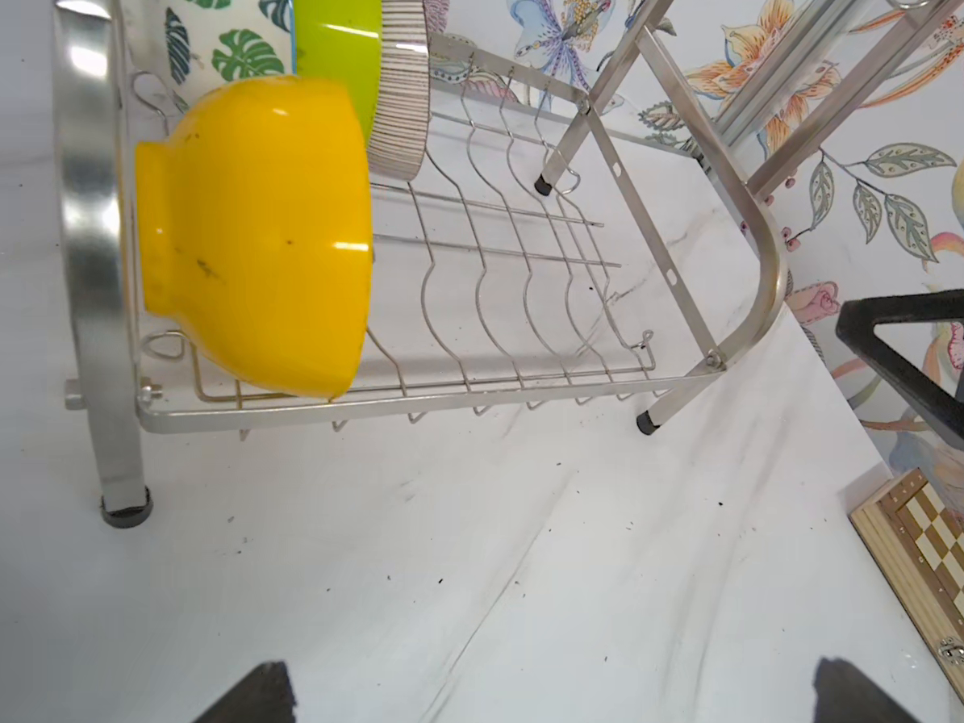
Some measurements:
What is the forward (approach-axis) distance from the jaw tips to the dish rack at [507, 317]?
12.2 in
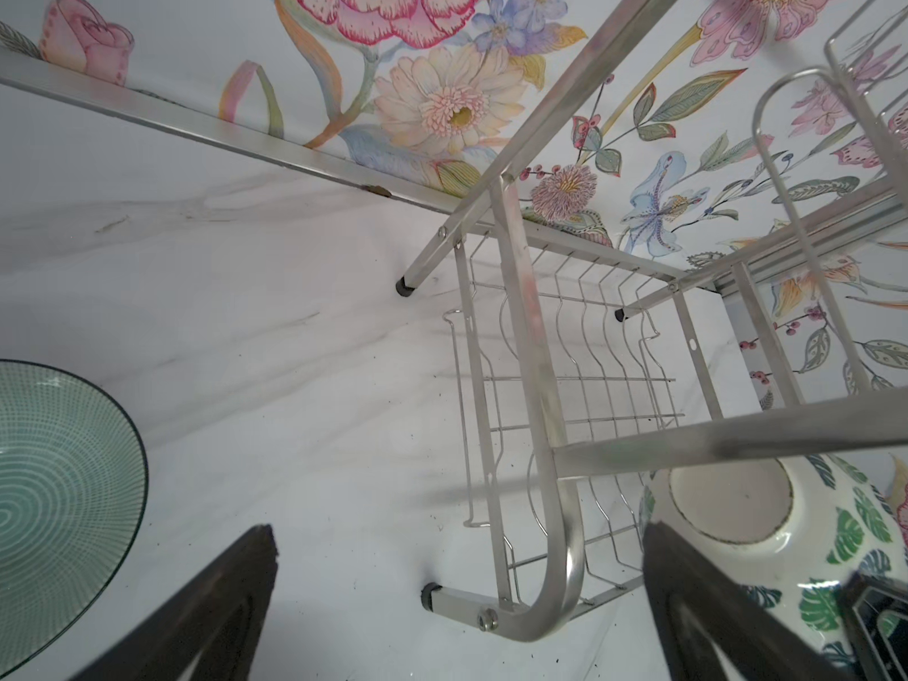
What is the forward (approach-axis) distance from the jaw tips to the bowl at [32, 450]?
3.1 in
